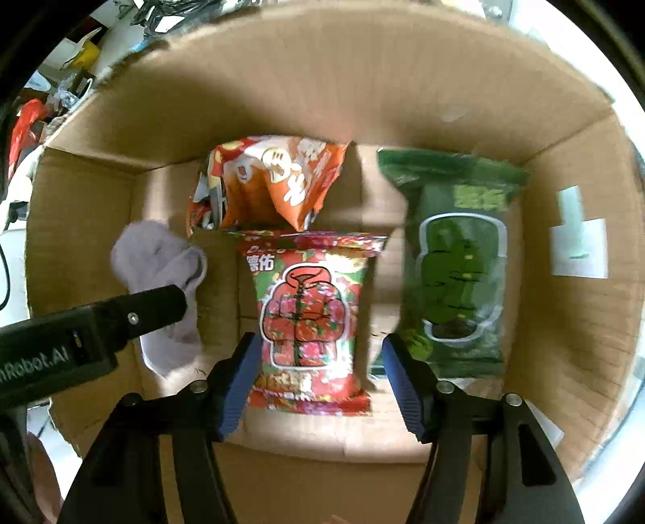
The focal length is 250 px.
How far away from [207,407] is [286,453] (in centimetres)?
13.0

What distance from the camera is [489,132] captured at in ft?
0.292

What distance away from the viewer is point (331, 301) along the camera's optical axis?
0.431 ft

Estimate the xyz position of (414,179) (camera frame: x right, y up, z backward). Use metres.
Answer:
(0.052, 0.052, -0.123)

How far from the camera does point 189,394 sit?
6.8cm

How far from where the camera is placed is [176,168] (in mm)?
149

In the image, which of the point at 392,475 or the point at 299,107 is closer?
the point at 299,107

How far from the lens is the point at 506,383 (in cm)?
13.1

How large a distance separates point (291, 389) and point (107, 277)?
0.552 ft

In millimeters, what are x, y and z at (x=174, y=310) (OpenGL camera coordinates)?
(-64, -16, -95)

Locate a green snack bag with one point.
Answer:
(460, 266)

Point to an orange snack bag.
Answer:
(270, 181)

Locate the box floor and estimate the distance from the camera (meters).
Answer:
[363, 435], 0.149 meters

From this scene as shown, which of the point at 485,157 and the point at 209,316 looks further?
the point at 209,316

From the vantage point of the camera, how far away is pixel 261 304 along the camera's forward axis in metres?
0.136

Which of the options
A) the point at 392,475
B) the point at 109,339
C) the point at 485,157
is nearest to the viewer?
the point at 109,339

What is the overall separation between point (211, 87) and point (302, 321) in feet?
0.401

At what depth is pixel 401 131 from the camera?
0.358 ft

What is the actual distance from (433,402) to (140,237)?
15.9cm

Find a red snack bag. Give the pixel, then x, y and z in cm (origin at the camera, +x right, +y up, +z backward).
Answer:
(311,319), at (-0.5, -2.4, -13.2)

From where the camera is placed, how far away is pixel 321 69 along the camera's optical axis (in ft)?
0.220
